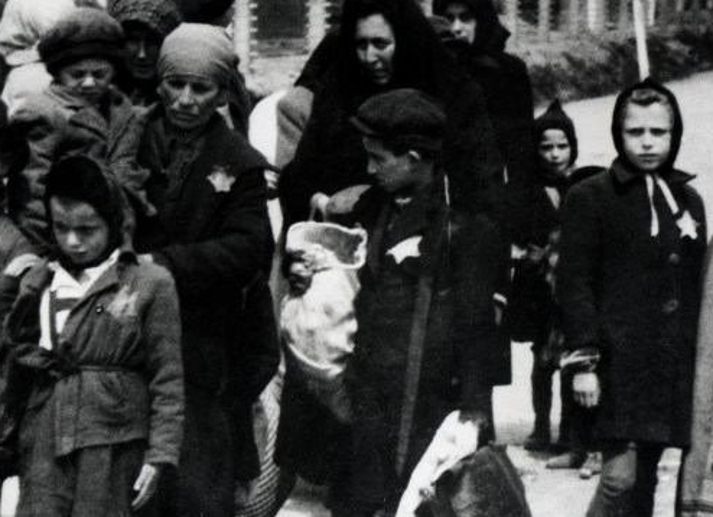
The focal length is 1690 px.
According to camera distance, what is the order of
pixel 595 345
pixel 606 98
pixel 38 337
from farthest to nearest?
pixel 606 98 > pixel 595 345 > pixel 38 337

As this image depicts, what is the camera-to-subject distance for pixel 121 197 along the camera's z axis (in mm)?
4302

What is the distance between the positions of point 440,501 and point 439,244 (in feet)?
2.41

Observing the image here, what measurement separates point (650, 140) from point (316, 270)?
1.08 metres

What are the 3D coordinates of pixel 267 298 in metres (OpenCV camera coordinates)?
(-0.26, 0.11, 4.87)

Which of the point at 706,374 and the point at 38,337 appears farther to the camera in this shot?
the point at 706,374

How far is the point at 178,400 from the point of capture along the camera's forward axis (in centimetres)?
428

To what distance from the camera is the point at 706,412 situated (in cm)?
512

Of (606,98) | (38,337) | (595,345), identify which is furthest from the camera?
(606,98)

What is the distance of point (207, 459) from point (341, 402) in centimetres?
56

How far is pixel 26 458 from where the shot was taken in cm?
424

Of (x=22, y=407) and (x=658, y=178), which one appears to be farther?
(x=658, y=178)

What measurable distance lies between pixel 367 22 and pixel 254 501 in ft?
4.96

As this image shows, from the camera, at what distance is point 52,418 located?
13.9 ft

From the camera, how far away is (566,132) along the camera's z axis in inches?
278

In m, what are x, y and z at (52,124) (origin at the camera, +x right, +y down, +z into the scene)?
(-0.83, -0.36, 4.59)

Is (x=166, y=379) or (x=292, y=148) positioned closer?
(x=166, y=379)

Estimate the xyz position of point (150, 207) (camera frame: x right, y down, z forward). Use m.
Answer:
(-0.55, -0.14, 4.50)

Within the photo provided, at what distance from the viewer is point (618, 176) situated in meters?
5.11

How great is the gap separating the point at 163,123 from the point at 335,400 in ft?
3.17

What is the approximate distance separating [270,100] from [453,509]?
1964mm

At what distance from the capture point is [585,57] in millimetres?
25253

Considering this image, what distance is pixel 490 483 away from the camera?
4.91 metres
